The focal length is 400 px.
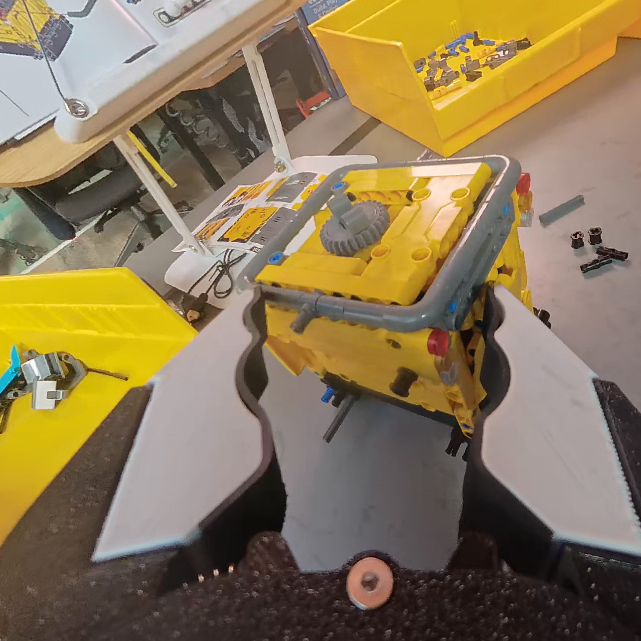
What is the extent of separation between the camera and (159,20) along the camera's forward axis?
0.999 feet

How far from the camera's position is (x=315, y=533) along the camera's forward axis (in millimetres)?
195

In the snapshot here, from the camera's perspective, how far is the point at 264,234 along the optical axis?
40.4 cm

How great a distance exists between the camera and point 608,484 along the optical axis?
62 mm

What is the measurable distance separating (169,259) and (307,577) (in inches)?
19.32

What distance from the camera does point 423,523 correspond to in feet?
0.56

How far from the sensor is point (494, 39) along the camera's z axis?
0.49 m

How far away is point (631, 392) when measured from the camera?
16.0cm

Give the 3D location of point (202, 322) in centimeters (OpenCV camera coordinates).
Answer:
(-9.9, 0.3, 37.3)

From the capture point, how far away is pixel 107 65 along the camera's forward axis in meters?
0.29

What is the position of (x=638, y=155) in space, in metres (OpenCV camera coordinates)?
(0.221, -0.114, 0.249)

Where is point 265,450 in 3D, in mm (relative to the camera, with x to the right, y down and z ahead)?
(-9, 24, 76)

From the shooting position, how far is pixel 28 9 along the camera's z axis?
0.28 meters
